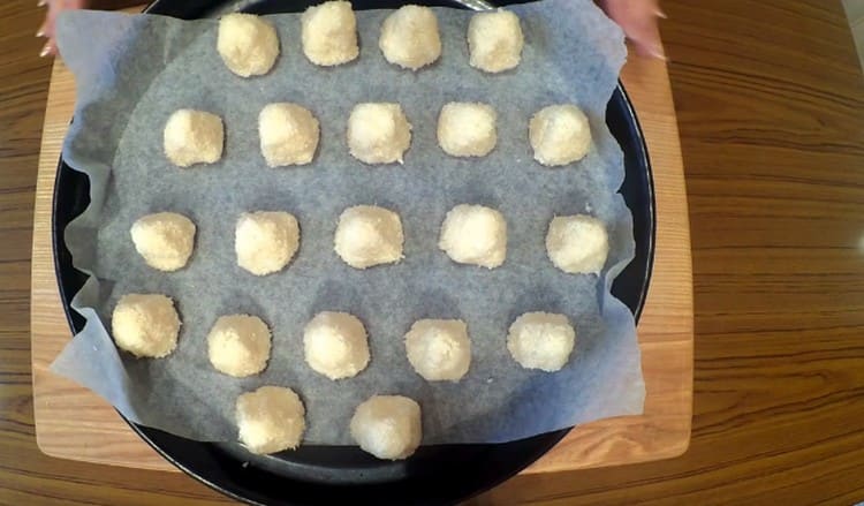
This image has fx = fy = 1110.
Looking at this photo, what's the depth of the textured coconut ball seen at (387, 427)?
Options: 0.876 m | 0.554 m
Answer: 0.554 m
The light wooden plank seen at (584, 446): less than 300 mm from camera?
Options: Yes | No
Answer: No
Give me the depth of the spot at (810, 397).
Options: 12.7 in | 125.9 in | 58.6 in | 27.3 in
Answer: 27.3 in
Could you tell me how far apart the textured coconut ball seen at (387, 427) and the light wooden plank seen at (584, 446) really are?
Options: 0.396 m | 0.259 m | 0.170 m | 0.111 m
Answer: 0.111 m
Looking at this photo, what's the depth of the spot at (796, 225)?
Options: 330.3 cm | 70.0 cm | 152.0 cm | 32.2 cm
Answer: 70.0 cm
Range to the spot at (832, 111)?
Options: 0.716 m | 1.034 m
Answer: 0.716 m
